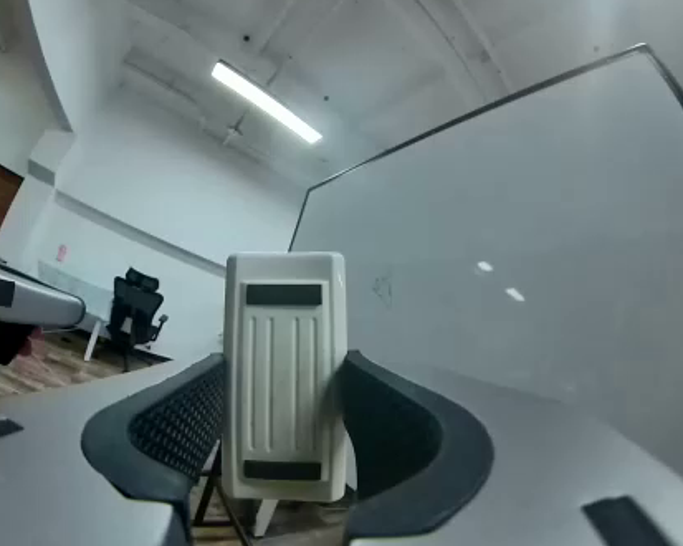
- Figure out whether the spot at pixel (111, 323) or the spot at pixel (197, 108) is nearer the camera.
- The spot at pixel (111, 323).
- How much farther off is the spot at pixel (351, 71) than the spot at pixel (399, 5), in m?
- 0.73 m.
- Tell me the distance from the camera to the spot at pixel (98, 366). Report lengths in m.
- 1.71 m.
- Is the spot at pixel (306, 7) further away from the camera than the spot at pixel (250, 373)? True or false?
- True.
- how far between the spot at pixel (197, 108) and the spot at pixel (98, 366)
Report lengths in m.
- 3.26 m.
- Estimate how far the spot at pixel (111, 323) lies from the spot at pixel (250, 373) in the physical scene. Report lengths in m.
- 3.15 m.
